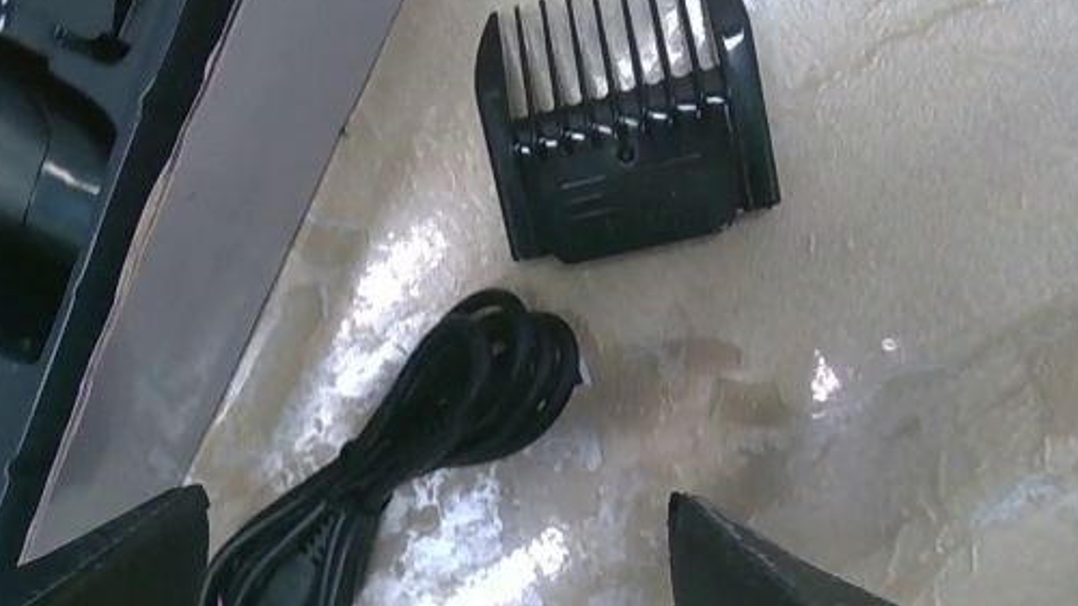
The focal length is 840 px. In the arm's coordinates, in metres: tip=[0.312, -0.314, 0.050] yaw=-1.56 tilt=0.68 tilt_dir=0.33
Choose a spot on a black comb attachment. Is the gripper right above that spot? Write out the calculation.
Black comb attachment: pixel (619, 95)
Where the gripper would land: (458, 481)
Error right in the image: about 0.028 m
Error up in the image: about 0.072 m
Image right, in the arm's axes = (cos(yaw), sin(yaw)) = (cos(-1.56), sin(-1.56)) = (0.011, -1.000)
Image up, in the arm's axes = (-sin(yaw), cos(yaw)) = (1.000, 0.011)
Move = error right * image right + error up * image up = 0.028 * (0.011, -1.000) + 0.072 * (1.000, 0.011) = (0.072, -0.027) m
Goal = tip + move = (0.312, -0.314) + (0.072, -0.027) = (0.384, -0.341) m
Distance to move = sqrt(0.072^2 + (-0.027)^2) = 0.077 m
Lined up (within 0.02 m)? 0.077 >= 0.02, so no
